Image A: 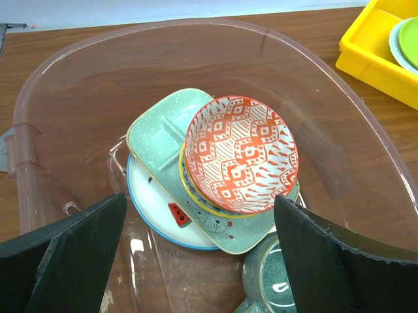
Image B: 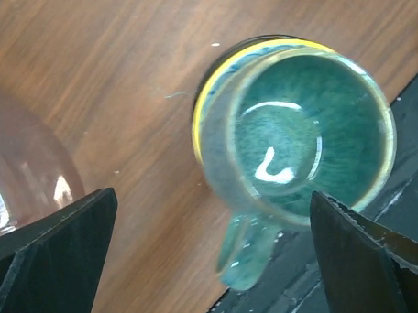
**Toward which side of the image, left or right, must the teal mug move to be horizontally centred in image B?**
left

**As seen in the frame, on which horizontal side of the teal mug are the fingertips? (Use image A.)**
left

